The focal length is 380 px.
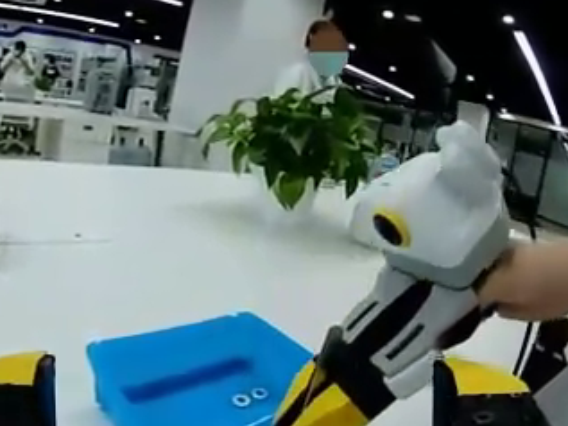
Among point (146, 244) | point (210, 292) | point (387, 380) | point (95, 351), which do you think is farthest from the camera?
point (146, 244)

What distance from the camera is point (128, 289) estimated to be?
0.434 m

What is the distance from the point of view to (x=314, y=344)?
41.8 centimetres

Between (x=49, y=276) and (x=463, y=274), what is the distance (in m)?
0.441

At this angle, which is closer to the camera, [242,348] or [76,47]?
[242,348]

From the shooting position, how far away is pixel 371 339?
0.208 m

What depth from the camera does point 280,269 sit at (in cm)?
61.1

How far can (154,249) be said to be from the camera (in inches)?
22.48

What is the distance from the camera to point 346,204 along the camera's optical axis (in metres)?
1.252

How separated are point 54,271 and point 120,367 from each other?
0.758ft

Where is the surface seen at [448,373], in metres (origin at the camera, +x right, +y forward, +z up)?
(0.052, 0.102, -0.050)

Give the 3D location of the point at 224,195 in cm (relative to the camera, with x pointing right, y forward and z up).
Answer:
(-16.0, 101.8, 4.5)

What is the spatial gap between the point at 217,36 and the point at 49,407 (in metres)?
3.422

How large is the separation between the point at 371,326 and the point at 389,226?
64mm

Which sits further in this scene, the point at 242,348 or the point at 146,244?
the point at 146,244

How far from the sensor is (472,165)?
0.174 metres

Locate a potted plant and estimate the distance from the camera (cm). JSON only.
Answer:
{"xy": [300, 145], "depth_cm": 69.4}

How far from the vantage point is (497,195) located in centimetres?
18.0
